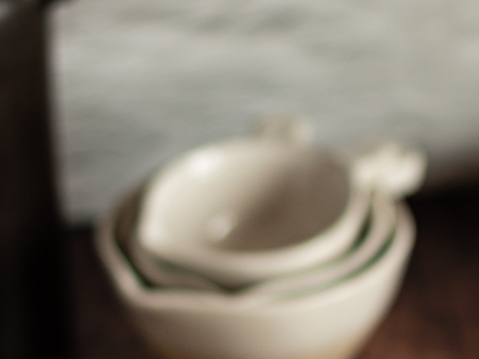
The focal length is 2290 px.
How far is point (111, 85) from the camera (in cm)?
112.5
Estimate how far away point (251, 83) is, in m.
1.14
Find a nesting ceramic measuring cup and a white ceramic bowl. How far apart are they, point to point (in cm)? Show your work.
Nesting ceramic measuring cup: at (264, 205), depth ~ 103.5 cm
White ceramic bowl: at (261, 325), depth ~ 94.8 cm
Difference across the image ~ 5.6 cm
Depth difference = 103.5 - 94.8 = 8.7 cm
Total distance = sqrt(difference across the image**2 + depth difference**2) = sqrt(5.6**2 + 8.7**2) = 10.3 cm
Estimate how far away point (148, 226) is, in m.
0.97
